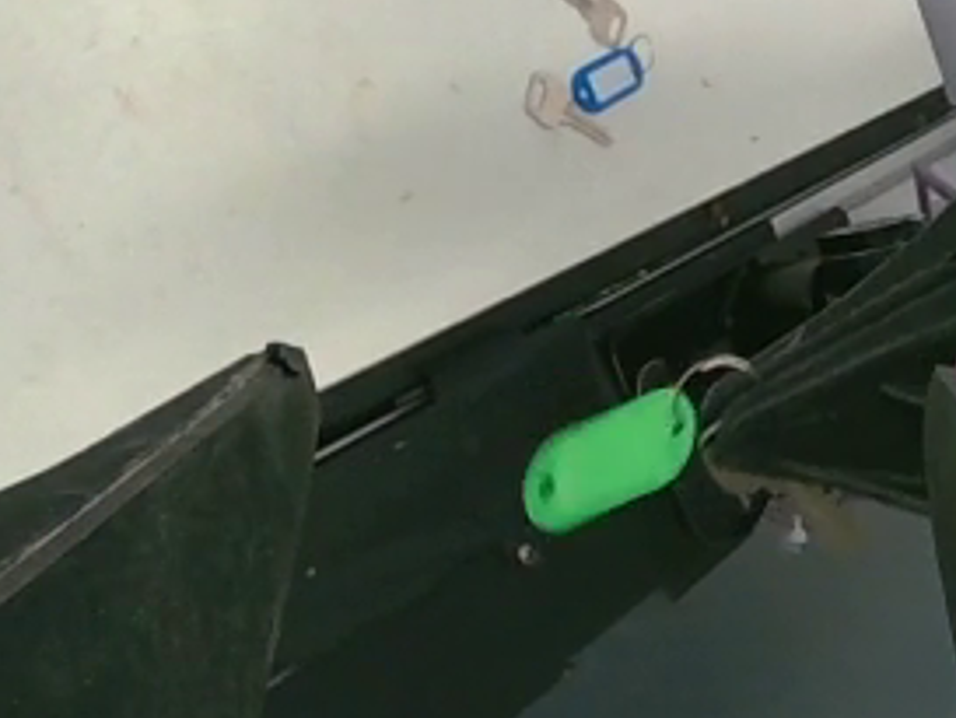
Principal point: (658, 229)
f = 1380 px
The camera defines the axes x right, y down, z forward. What's the position of the green tag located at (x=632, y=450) relative to it in cm? -0.5, 4.5, 28.2
Give the position of the small silver key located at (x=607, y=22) in the camera frame (x right, y down, z forward), in cm. -2.4, -10.0, 66.6
